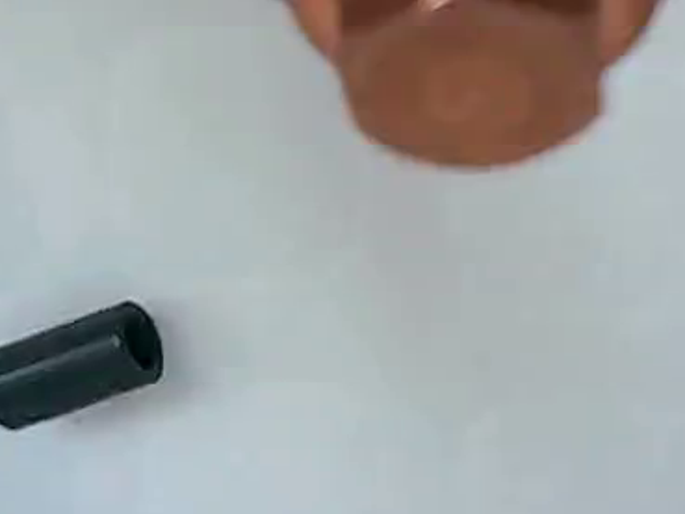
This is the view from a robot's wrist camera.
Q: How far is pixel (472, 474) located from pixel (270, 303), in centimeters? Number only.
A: 10.6
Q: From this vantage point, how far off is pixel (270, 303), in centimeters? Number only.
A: 33.7
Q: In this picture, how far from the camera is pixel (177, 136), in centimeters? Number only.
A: 33.2
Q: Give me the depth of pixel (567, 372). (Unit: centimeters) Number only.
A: 37.5
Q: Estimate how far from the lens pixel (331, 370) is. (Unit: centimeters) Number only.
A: 34.3
